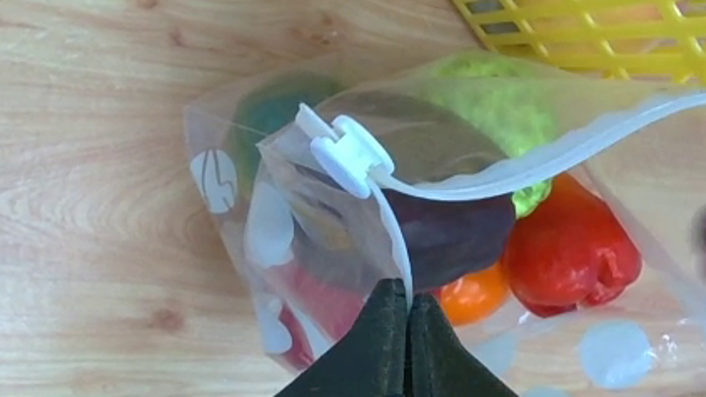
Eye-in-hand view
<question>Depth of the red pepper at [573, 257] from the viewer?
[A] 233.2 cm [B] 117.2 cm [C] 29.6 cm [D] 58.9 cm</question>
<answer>C</answer>
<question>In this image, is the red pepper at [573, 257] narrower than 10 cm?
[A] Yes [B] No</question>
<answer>A</answer>
